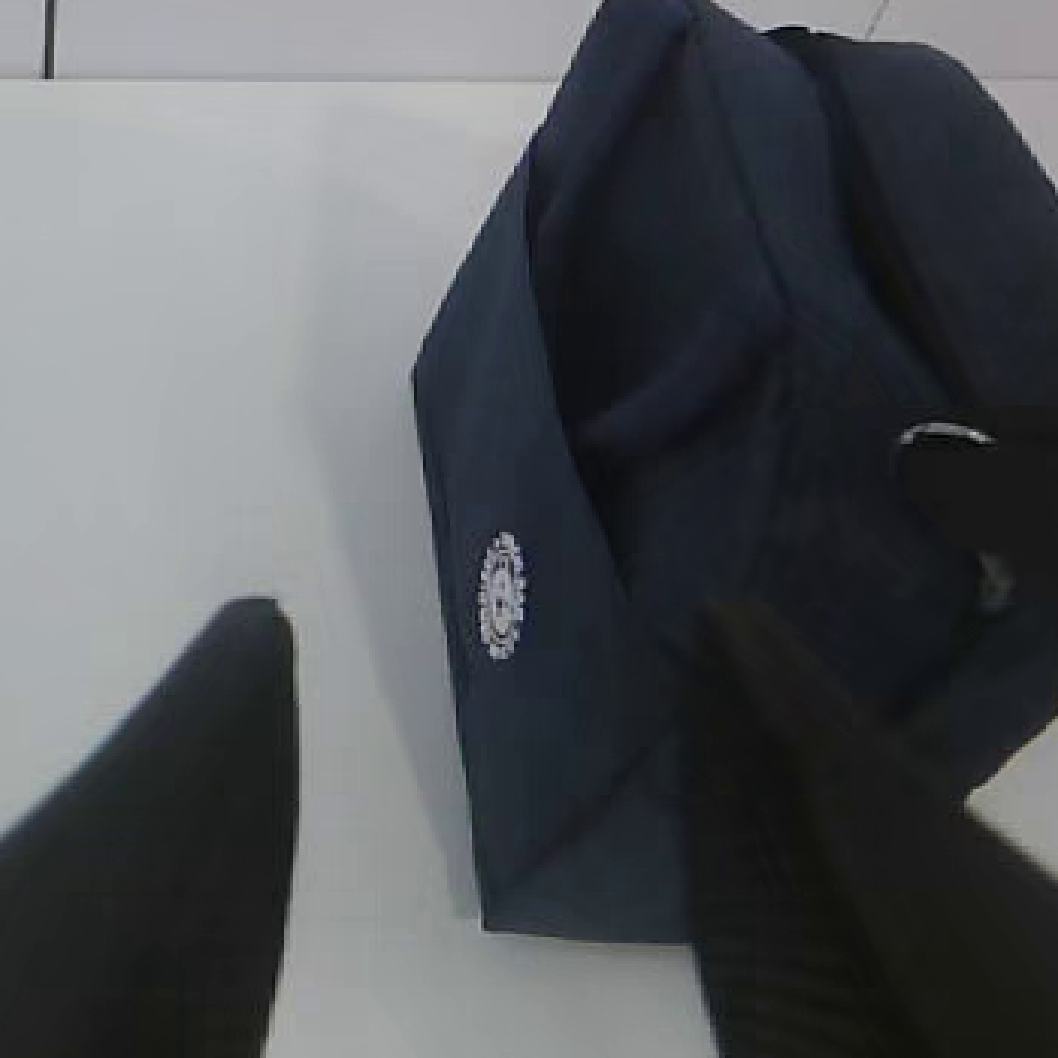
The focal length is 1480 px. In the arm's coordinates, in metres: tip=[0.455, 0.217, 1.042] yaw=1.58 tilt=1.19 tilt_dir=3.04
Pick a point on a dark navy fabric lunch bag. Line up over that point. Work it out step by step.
Dark navy fabric lunch bag: at (708, 394)
Spot straight below the gripper: below the picture
Gap right in the picture ≈ 0.082 m
Gap up in the picture ≈ 0.158 m
Picture right, in the arm's axes = (cos(yaw), sin(yaw)) = (cos(1.58), sin(1.58)) = (-0.009, 1.000)
Picture up, in the arm's axes = (-sin(yaw), cos(yaw)) = (-1.000, -0.009)
Move = gap right * picture right + gap up * picture up = 0.082 * (-0.009, 1.000) + 0.158 * (-1.000, -0.009) = (-0.159, 0.081) m
Target = tip + move = (0.455, 0.217) + (-0.159, 0.081) = (0.296, 0.298) m
Distance to move = sqrt((-0.159)^2 + 0.081^2) = 0.178 m
Already lined up (within 0.02 m)? 0.178 >= 0.02, so no
